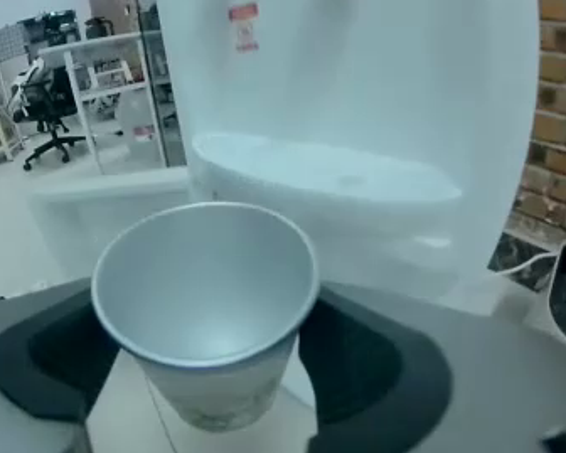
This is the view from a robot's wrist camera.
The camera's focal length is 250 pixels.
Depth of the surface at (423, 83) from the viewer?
5.1 inches

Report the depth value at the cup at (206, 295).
4.2 inches

